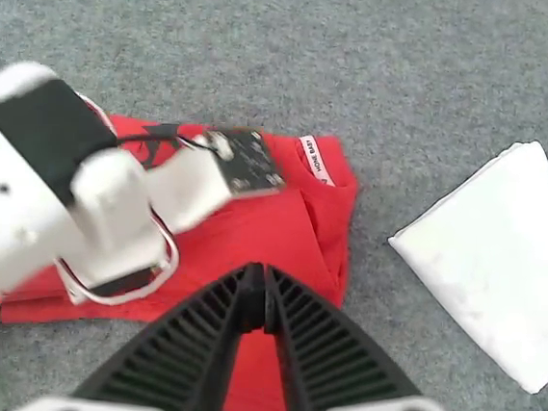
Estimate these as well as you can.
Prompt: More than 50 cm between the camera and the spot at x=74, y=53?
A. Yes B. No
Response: B. No

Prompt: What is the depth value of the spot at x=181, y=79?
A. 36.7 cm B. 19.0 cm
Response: A. 36.7 cm

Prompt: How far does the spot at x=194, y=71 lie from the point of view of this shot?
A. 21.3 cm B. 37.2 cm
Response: B. 37.2 cm

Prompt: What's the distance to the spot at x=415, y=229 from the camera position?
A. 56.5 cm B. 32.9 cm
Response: B. 32.9 cm

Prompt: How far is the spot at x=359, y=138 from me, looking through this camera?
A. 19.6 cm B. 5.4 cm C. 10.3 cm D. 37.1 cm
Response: D. 37.1 cm

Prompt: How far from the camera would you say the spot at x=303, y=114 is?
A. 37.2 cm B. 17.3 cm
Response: A. 37.2 cm

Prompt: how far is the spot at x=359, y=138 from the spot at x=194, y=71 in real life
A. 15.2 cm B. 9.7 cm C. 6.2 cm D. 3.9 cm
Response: A. 15.2 cm

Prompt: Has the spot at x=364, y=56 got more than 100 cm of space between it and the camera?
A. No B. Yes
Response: A. No

